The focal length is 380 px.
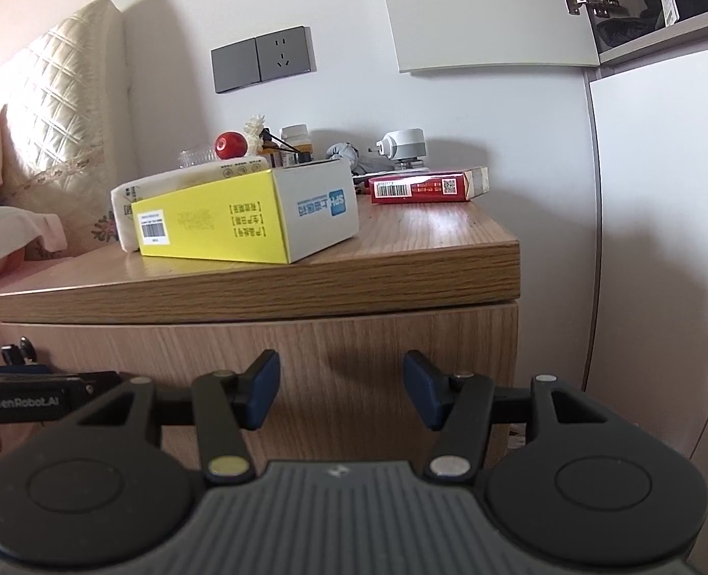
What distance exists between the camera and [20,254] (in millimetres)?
391

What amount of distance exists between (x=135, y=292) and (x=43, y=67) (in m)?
0.671

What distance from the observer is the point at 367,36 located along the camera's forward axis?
511 mm

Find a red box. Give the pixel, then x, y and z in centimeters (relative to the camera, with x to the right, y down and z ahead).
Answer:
(425, 186), at (5.3, -7.4, 26.9)

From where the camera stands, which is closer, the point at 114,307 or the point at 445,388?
the point at 445,388

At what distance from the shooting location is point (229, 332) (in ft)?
0.592

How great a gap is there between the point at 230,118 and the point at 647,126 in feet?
2.139

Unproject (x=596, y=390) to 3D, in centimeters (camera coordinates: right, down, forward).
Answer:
(47.5, 20.7, 61.2)

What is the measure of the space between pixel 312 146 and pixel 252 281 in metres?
0.440

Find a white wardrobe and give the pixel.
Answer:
[665,206]

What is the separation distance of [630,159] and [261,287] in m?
0.552

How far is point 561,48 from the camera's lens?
1.474 ft

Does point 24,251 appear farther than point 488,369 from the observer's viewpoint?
Yes

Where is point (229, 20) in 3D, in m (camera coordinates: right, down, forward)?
(-0.216, -0.466, 0.514)

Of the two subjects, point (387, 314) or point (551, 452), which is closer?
point (551, 452)

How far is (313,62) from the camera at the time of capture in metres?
0.534

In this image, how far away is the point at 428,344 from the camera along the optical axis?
16.5 cm

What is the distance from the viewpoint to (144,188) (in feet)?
0.840

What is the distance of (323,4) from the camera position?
0.497 m
